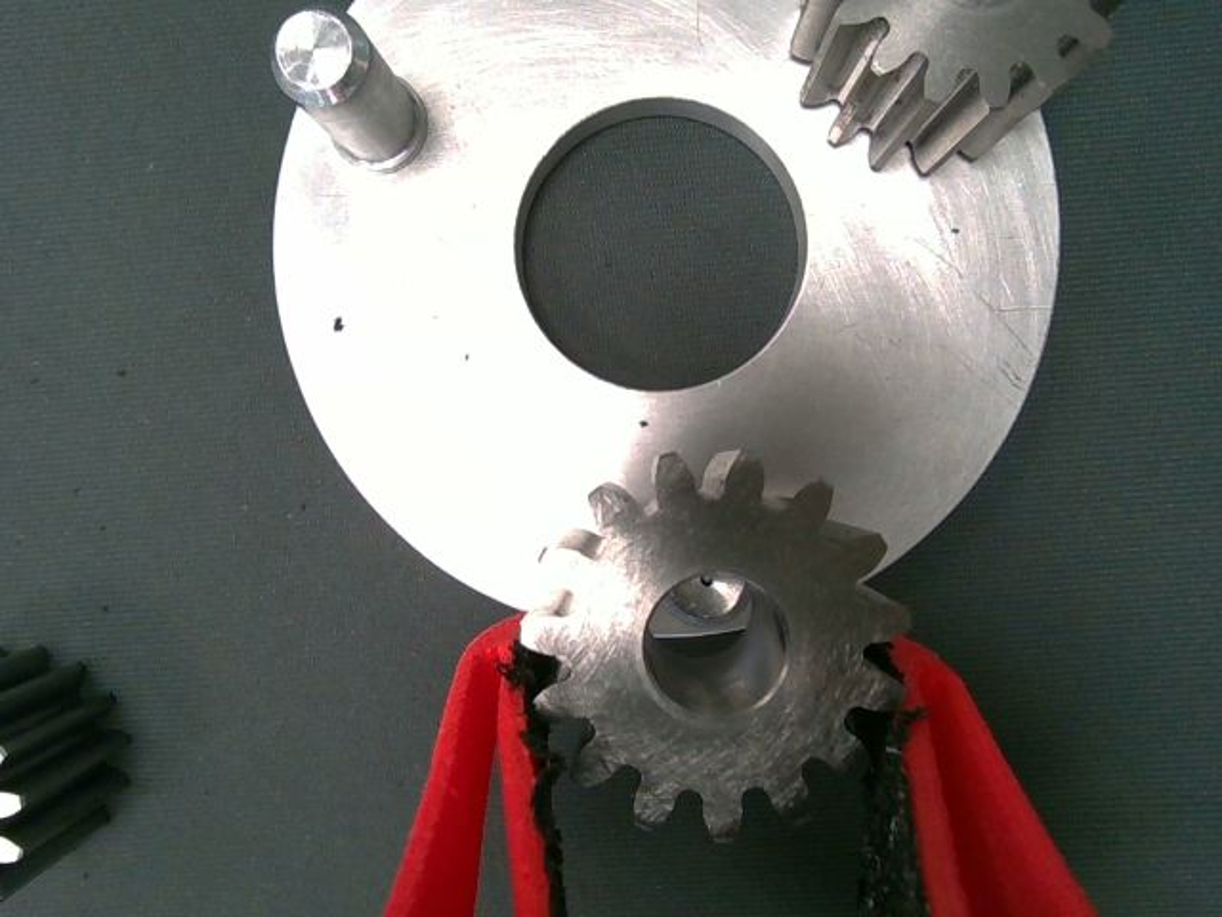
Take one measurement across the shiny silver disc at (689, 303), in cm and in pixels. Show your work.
Physical size ≈ 13.5 cm
Edges: (279, 303), (1053, 303)
Size in the image = 1053 - 279 = 774 px
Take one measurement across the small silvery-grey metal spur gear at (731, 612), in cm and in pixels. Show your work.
Physical size ≈ 4.0 cm
Edges: (591, 782), (831, 492)
Size in the image = sqrt((831 - 591)^2 + (782 - 492)^2) = 376 px
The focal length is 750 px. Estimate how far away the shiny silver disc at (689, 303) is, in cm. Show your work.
Distance from the camera = focal length * physical size / size in the image = 750 * 13.5 / 774 = 13.1 cm
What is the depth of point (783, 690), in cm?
7.8
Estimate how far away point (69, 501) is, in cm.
13.9
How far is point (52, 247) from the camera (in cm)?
13.7
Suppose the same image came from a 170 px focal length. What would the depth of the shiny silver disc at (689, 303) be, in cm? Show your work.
Distance from the camera = focal length * physical size / size in the image = 170 * 13.5 / 774 = 3.0 cm
